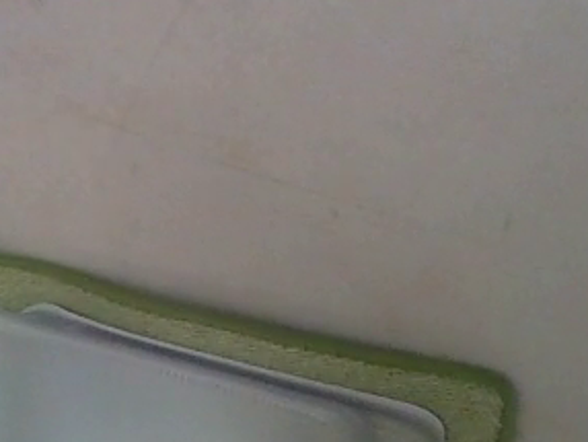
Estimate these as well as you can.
The depth of pixel 393,103 is 9.6 cm.
The z-distance from the camera to pixel 56,430 is 12.4 cm.
Pixel 214,385 has a depth from the camera of 11.5 cm.
In camera coordinates, pixel 134,255 has a depth of 11.8 cm.
Pixel 309,247 lies at a distance from pixel 134,255 of about 2.9 cm.
Looking through the camera, pixel 408,206 is about 9.8 cm away.
